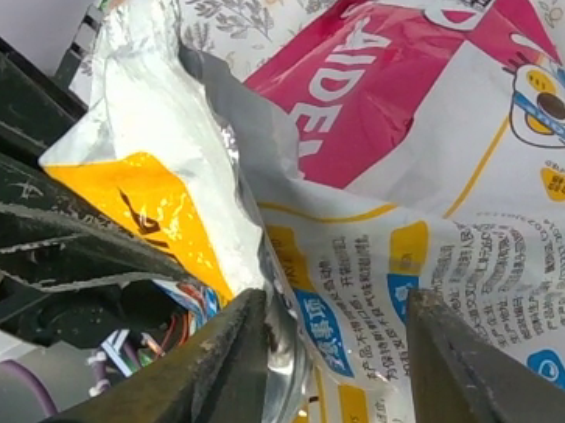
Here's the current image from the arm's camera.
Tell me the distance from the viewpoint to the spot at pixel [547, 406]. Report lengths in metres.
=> 0.079 metres
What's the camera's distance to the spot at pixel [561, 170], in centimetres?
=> 22.0 centimetres
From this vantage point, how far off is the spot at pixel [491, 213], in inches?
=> 7.9 inches
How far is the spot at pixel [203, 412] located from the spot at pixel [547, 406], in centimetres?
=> 4.4 centimetres
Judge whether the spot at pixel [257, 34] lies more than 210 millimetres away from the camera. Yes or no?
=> yes
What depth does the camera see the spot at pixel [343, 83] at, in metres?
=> 0.228 metres
